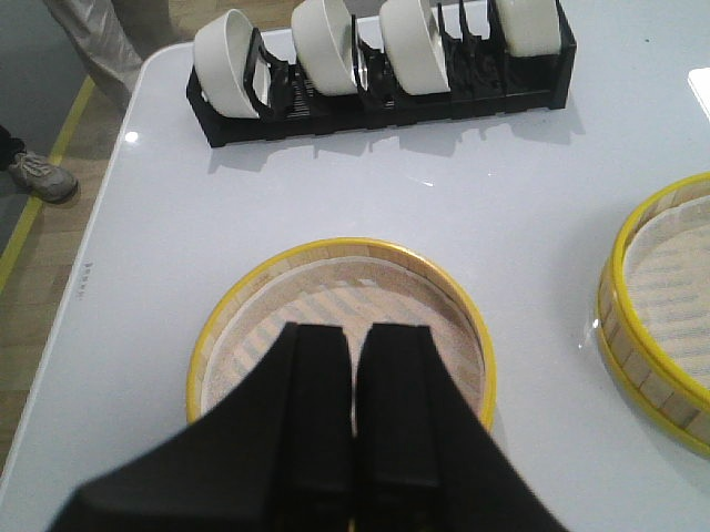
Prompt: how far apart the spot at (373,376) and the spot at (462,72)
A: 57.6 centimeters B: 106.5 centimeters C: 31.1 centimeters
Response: A

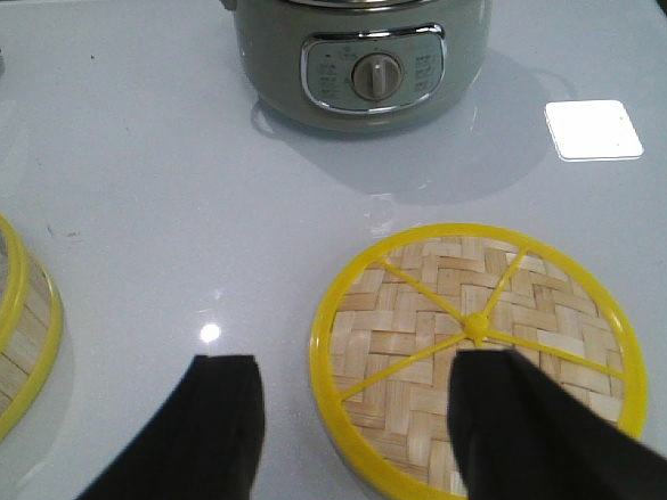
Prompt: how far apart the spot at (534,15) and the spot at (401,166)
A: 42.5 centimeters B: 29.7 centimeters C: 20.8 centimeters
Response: B

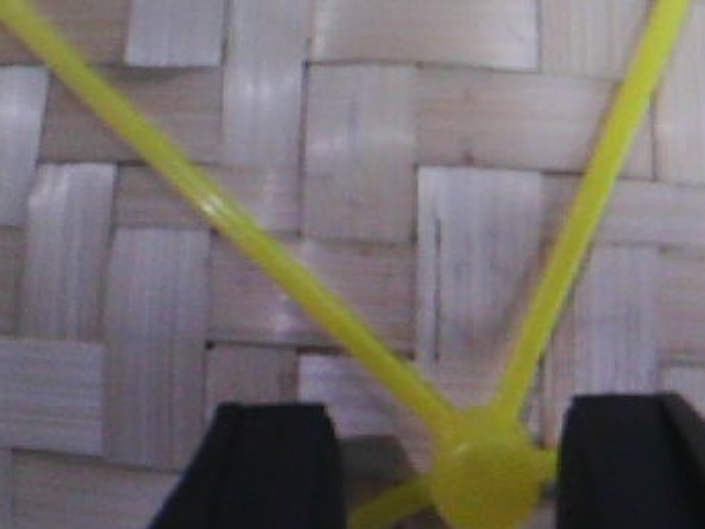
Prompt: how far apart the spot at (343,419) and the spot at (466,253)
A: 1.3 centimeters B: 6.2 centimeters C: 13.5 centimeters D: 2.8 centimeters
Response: D

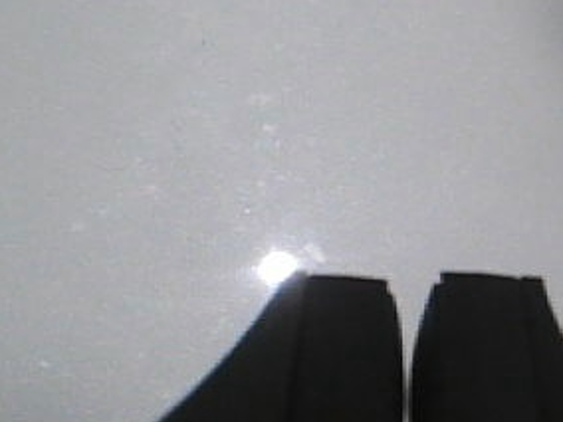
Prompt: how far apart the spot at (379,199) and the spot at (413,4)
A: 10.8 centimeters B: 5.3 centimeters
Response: A

